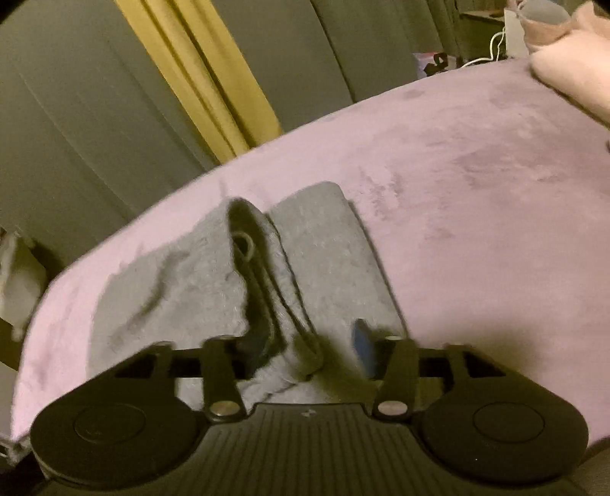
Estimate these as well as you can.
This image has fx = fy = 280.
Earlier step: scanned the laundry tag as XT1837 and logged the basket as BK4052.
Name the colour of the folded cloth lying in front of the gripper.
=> Grey
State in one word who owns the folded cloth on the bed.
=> Unknown
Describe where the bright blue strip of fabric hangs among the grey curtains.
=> The strip of fabric hanging among the grey curtains is yellow, not blue.
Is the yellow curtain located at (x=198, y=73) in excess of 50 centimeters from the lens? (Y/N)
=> Y
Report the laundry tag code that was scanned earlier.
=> The laundry tag was scanned as XT1837.
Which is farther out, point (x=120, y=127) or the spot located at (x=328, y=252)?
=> point (x=120, y=127)
